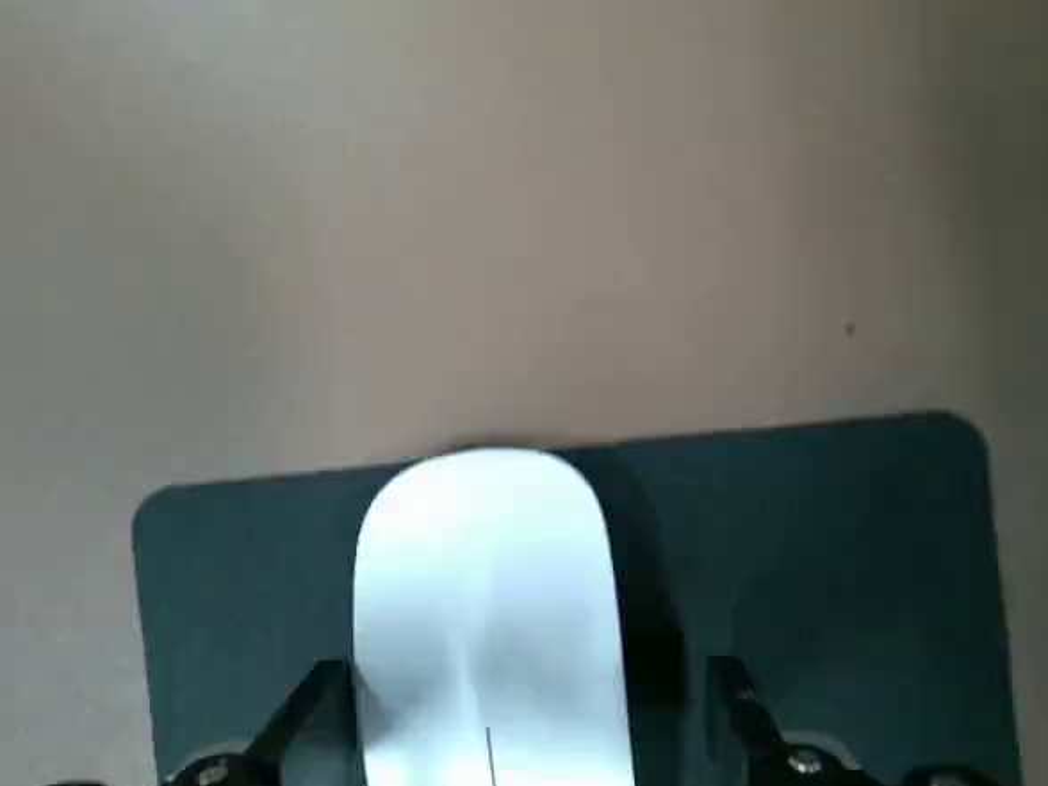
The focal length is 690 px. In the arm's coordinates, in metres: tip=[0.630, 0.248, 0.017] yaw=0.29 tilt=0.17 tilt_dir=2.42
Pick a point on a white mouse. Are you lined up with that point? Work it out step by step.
White mouse: pixel (491, 626)
Where the gripper would land: (534, 672)
Error right in the image ≈ -0.007 m
Error up in the image ≈ 0.015 m
Image right, in the arm's axes = (cos(yaw), sin(yaw)) = (cos(0.29), sin(0.29)) = (0.958, 0.286)
Image up, in the arm's axes = (-sin(yaw), cos(yaw)) = (-0.286, 0.958)
Move = error right × image right + error up × image up = -0.007 × (0.958, 0.286) + 0.015 × (-0.286, 0.958) = (-0.011, 0.012) m
Target = tip + move = (0.630, 0.248) + (-0.011, 0.012) = (0.619, 0.260) m
Distance to move = √((-0.011)² + 0.012²) = 0.016 m
Lined up (within 0.02 m)? 0.016 < 0.02, so yes
